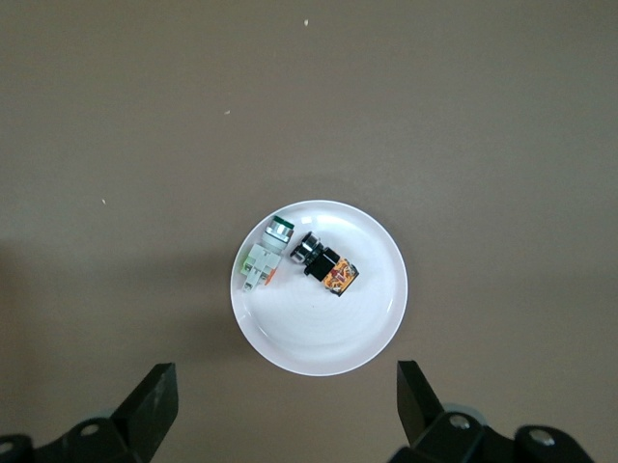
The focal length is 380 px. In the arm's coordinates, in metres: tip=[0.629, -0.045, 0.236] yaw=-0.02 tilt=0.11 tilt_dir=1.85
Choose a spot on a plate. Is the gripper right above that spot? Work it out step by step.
Plate: pixel (319, 338)
Where the gripper would land: (306, 285)
Offset right in the image ≈ 0.013 m
Offset up in the image ≈ -0.058 m
Image right, in the arm's axes = (cos(yaw), sin(yaw)) = (cos(-0.02), sin(-0.02)) = (1.000, -0.020)
Image up, in the arm's axes = (-sin(yaw), cos(yaw)) = (0.020, 1.000)
Move = offset right × image right + offset up × image up = 0.013 × (1.000, -0.020) + (-0.058) × (0.020, 1.000) = (0.012, -0.058) m
New position = tip + move = (0.629, -0.045) + (0.012, -0.058) = (0.641, -0.103) m
Length of the move = √(0.012² + (-0.058)²) = 0.059 m
Lined up (within 0.02 m)? 0.059 ≥ 0.02, so no
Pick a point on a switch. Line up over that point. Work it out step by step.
Switch: pixel (326, 266)
Where the gripper would land: (306, 285)
Offset right in the image ≈ 0.022 m
Offset up in the image ≈ 0.023 m
Image right, in the arm's axes = (cos(yaw), sin(yaw)) = (cos(-0.02), sin(-0.02)) = (1.000, -0.020)
Image up, in the arm's axes = (-sin(yaw), cos(yaw)) = (0.020, 1.000)
Move = offset right × image right + offset up × image up = 0.022 × (1.000, -0.020) + 0.023 × (0.020, 1.000) = (0.022, 0.023) m
New position = tip + move = (0.629, -0.045) + (0.022, 0.023) = (0.651, -0.022) m
Length of the move = √(0.022² + 0.023²) = 0.032 m
Already lined up (within 0.02 m)? 0.032 ≥ 0.02, so no
